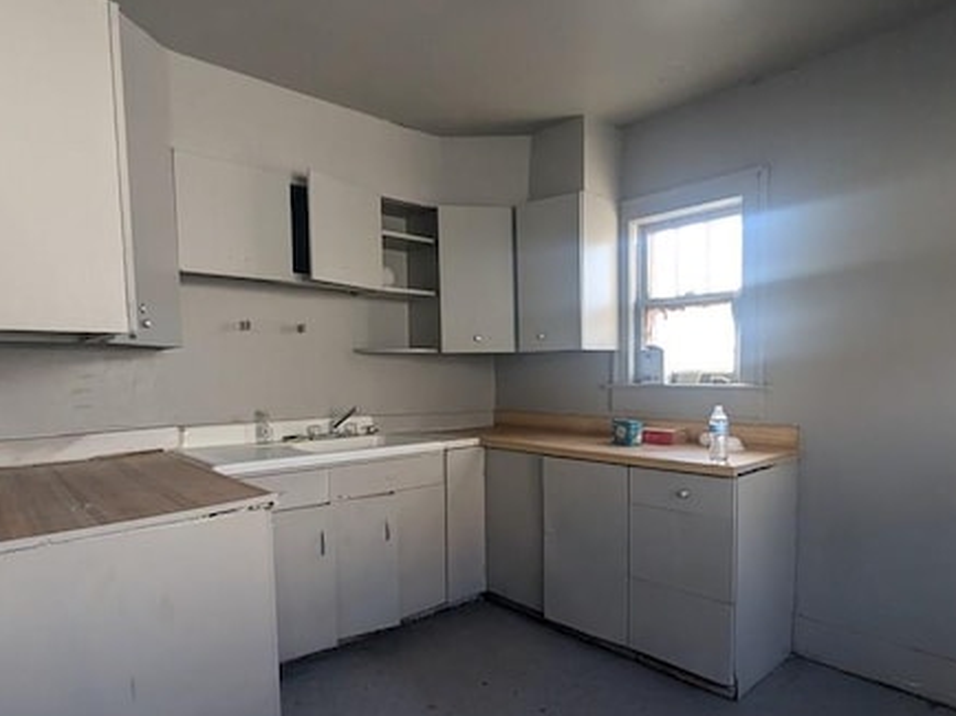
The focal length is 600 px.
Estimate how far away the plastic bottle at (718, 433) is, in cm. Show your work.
Edges: (717, 404), (719, 463)
Actual span: about 24.4 cm
Apparent span = sqrt((719 - 717)^2 + (463 - 404)^2) = 59 px
Distance from the camera = focal length * actual span / apparent span = 600 * 24.4 / 59 = 248.1 cm
